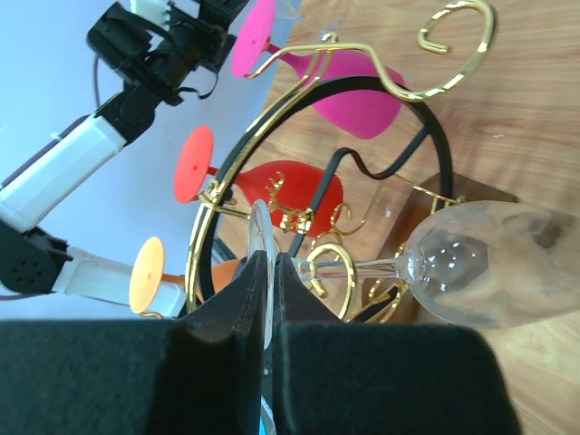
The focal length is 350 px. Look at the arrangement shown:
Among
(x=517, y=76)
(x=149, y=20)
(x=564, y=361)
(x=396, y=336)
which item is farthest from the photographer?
(x=149, y=20)

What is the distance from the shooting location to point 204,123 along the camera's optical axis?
33.74 inches

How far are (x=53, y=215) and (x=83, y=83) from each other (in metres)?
0.287

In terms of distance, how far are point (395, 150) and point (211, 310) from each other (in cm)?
45.8

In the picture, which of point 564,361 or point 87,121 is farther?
point 87,121

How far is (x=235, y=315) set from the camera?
0.081 m

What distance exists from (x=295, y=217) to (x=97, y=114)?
13.75 inches

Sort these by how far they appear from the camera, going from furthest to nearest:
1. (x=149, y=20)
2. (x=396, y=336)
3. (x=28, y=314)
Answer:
(x=28, y=314), (x=149, y=20), (x=396, y=336)

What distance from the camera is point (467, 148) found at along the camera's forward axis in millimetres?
408

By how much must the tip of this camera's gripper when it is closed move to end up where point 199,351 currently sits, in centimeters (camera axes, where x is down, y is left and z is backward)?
(-0.3, 0.4, 10.6)

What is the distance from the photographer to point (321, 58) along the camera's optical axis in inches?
9.59

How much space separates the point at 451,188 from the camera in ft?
1.190

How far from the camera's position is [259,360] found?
9.0cm

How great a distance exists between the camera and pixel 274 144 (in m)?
0.768

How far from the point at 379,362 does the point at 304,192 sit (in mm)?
337

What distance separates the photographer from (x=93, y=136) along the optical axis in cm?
47.3

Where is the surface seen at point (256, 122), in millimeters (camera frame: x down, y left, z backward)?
(-63, 21, -239)

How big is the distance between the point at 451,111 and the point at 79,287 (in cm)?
56.3

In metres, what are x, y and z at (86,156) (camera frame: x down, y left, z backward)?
(-0.080, 0.274, -0.477)

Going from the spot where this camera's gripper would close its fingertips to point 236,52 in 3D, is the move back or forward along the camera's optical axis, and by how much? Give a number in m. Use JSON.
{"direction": "forward", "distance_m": 0.193}

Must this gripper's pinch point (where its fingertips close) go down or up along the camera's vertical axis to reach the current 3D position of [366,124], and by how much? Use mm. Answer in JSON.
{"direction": "up", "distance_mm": 122}

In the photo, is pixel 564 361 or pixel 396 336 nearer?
pixel 396 336

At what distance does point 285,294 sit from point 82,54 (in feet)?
2.620

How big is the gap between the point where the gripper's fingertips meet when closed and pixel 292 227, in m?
0.145

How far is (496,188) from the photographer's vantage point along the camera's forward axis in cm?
36.9

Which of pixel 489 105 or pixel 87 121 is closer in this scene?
pixel 489 105

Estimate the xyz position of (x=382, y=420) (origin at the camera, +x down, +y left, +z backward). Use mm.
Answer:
(17, -8, -29)
